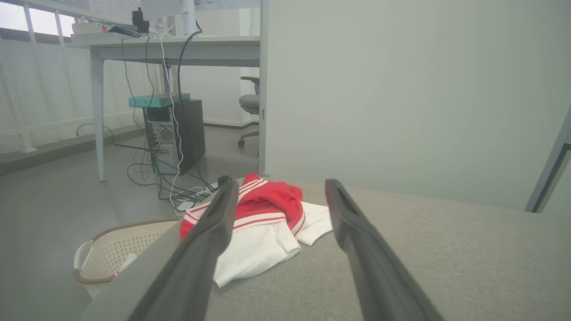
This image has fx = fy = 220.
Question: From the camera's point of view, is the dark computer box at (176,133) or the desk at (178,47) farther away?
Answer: dark computer box

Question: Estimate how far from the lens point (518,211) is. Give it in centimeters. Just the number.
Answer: 44.8

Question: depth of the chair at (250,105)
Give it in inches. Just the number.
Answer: 77.3

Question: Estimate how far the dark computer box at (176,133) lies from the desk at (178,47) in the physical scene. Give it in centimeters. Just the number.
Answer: 59.3

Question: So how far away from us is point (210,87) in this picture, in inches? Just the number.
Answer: 118.5

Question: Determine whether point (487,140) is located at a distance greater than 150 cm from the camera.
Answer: nope

